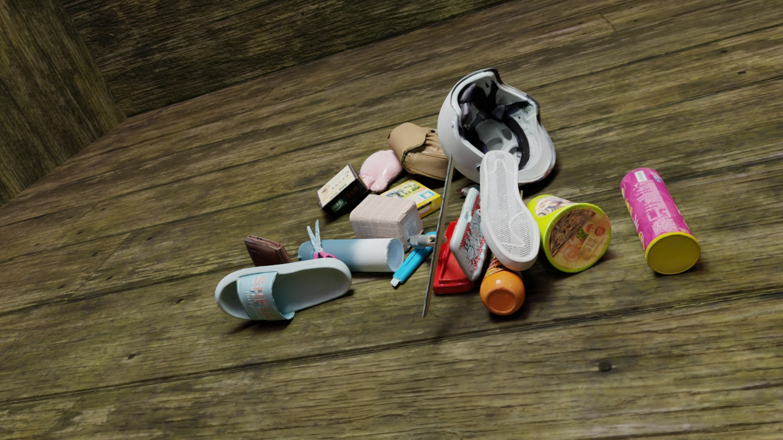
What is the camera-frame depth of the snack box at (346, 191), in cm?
132.5
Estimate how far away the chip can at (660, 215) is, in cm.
87.5
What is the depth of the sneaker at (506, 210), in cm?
91.8
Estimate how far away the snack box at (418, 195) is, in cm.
123.1
